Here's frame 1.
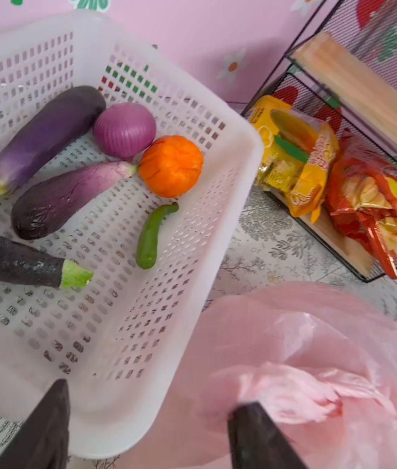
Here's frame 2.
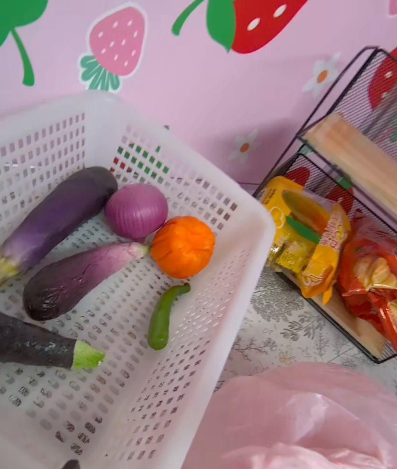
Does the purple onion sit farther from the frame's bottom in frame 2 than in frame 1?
no
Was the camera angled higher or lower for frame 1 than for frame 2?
lower
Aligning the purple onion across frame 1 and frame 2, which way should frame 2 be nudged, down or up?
up
